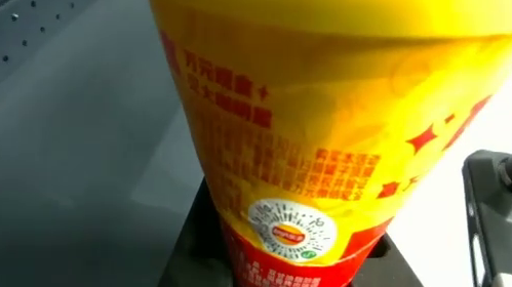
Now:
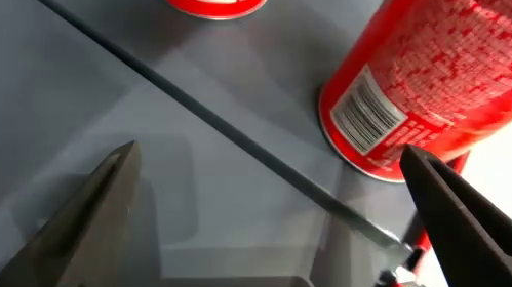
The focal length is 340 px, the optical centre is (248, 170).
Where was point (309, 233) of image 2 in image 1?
out of view
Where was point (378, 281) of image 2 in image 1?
out of view
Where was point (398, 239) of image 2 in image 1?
out of view
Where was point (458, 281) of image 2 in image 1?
on the gripper
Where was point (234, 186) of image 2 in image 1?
out of view
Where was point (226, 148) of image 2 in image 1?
out of view
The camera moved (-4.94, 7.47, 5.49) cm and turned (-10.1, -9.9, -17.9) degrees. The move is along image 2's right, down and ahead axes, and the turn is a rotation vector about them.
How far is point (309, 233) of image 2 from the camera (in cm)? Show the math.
In image 1: out of view, so can't triangulate
Depth by eye ≈ 13.9 cm
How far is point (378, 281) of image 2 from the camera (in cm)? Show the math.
In image 1: out of view, so can't triangulate
Depth by eye ≈ 13.6 cm
